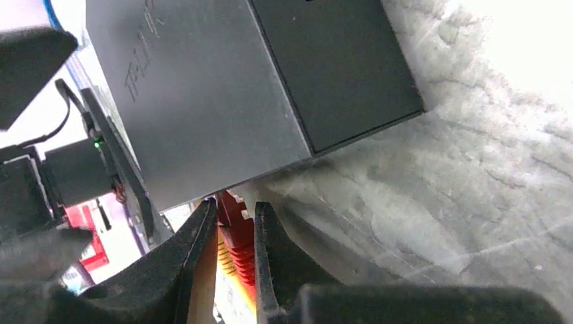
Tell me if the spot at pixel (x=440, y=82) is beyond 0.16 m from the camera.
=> Nope
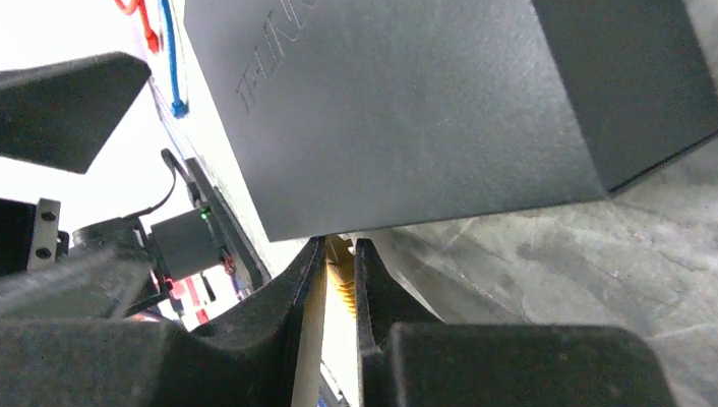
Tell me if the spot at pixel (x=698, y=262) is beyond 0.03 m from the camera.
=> Yep
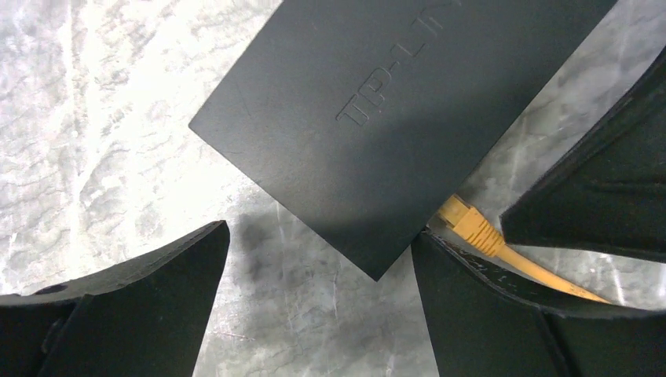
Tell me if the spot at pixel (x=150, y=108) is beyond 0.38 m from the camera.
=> Nope
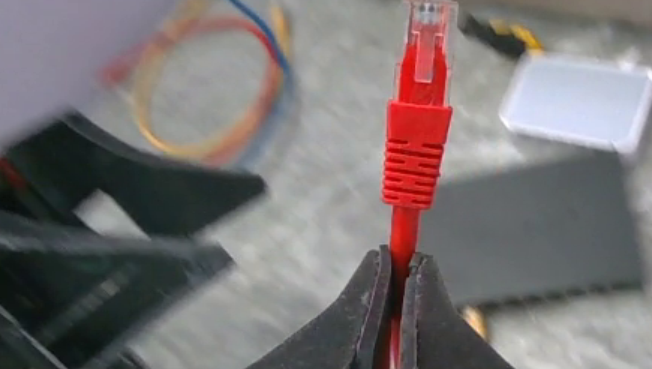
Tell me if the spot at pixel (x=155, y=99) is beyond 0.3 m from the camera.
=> Yep
